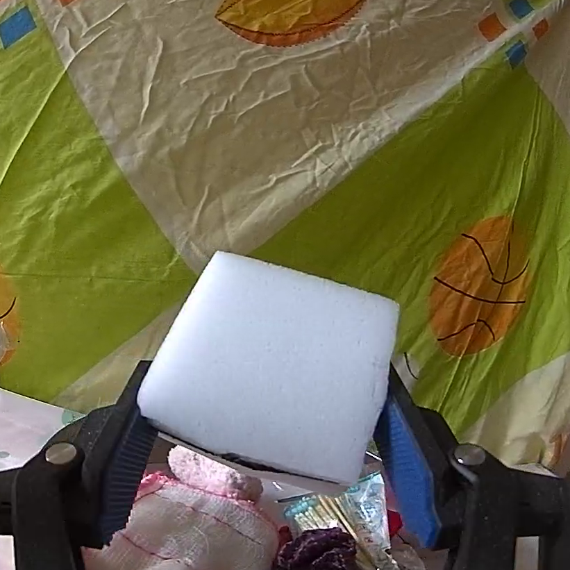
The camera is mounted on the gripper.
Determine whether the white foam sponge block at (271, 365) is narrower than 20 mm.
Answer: no
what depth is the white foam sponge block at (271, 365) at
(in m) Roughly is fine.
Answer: I'd estimate 0.10 m.
